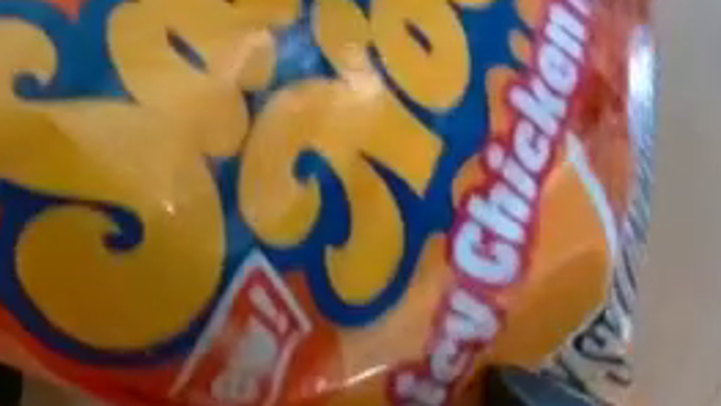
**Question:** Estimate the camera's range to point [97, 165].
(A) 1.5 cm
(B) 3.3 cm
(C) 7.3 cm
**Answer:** C

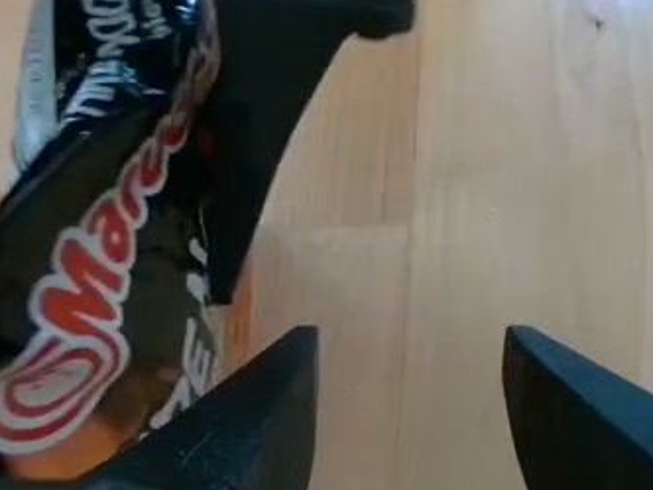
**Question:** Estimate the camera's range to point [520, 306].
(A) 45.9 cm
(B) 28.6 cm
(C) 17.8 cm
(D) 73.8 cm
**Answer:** C

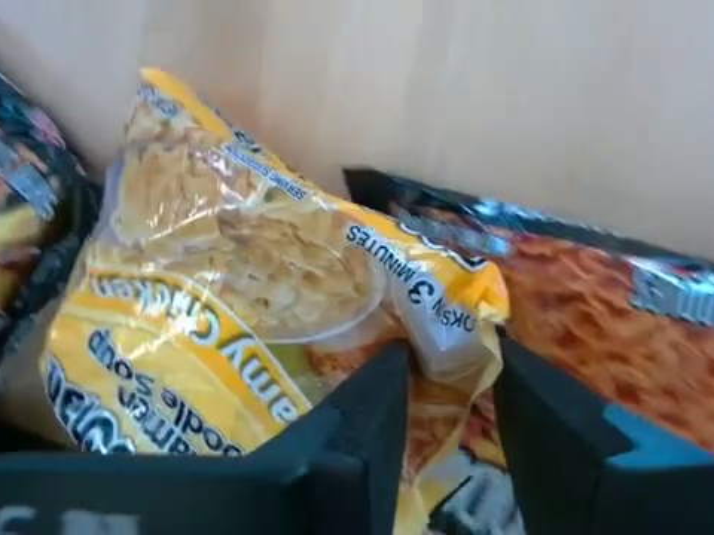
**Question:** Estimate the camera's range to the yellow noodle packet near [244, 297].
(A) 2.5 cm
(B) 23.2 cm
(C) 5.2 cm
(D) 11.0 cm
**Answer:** D

